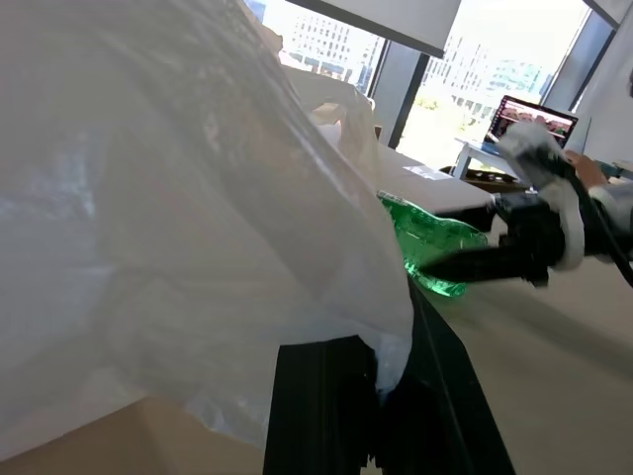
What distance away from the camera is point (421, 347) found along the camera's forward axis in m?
0.064

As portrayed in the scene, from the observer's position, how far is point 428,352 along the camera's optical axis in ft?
0.207

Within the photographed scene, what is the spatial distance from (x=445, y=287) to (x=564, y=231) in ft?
0.295

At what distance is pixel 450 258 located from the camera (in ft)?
0.930

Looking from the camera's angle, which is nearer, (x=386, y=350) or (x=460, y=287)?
(x=386, y=350)

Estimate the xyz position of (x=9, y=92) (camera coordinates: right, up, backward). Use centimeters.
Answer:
(-7.9, 3.8, -9.9)

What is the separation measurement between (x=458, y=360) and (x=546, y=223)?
231mm

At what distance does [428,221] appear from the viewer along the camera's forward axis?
0.996 ft

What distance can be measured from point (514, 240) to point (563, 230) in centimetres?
3.0

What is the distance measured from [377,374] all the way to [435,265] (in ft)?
0.783

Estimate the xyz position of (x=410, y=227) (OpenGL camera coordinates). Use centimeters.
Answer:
(7.6, 0.9, -30.9)

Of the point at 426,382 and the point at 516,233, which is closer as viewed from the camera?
the point at 426,382

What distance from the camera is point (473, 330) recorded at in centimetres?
27.4

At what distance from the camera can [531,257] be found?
25.7cm

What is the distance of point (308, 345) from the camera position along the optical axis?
0.215 ft

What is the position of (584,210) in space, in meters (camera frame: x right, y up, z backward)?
(0.174, 0.018, -0.248)

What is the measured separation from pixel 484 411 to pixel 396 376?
0.55 inches

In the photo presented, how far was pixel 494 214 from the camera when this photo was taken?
318mm

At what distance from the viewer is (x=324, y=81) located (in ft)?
0.658
